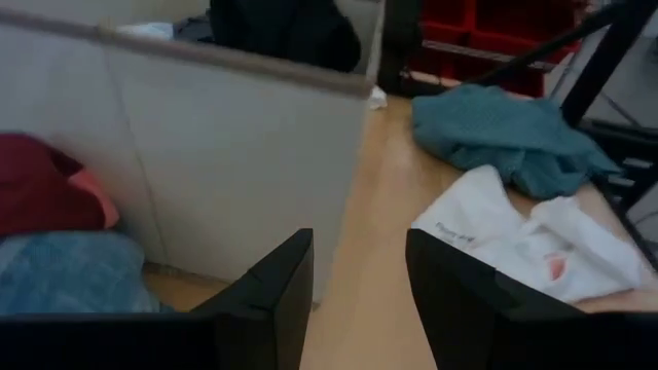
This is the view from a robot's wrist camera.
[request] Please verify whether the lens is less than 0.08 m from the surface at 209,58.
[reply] No
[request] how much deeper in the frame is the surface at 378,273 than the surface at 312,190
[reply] About 0.117 m further away.
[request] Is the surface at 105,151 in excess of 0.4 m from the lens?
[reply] No
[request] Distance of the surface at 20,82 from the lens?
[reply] About 0.205 m from the camera.
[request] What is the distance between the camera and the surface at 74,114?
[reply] Its depth is about 0.212 m.
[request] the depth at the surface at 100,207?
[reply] Around 0.220 m.
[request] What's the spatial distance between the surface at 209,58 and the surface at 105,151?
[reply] I get 0.113 m.
